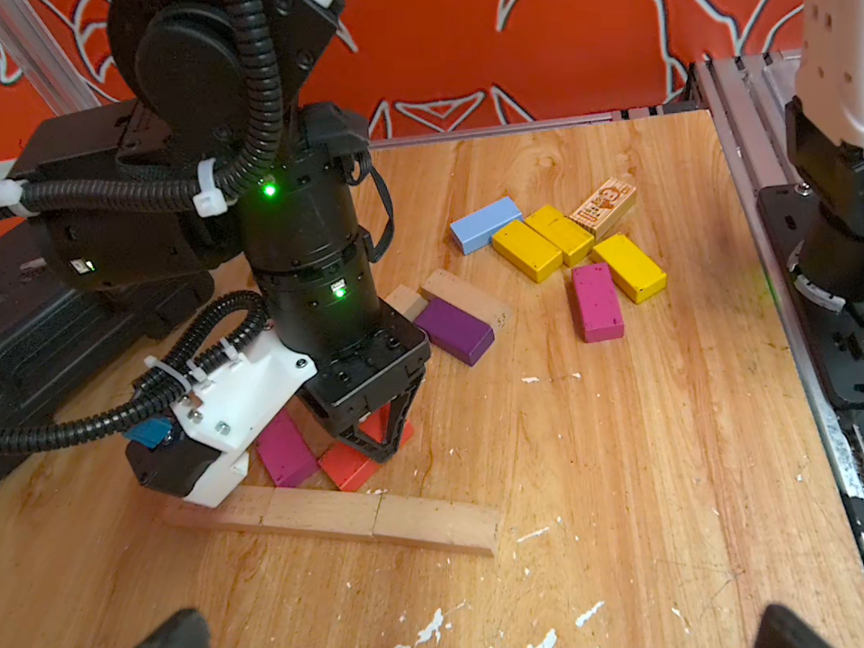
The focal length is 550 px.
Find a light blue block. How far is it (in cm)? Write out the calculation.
Pixel: (484, 223)
Opposite edges: (454, 241), (519, 209)
Size in pixels = √((519 - 454)² + (241 - 209)²) = 72 px
True size ≈ 6.4 cm
Distance = focal length · true size / size in pixels = 550 · 6.4 / 72 = 48.9 cm
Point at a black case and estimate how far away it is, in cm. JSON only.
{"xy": [12, 351], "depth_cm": 41.9}
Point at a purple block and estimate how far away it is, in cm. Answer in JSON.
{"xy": [455, 331], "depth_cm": 42.1}
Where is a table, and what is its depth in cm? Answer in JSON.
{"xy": [619, 445], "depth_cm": 36.0}
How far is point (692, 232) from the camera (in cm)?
46.2
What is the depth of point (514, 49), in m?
0.617
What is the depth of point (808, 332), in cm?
38.6
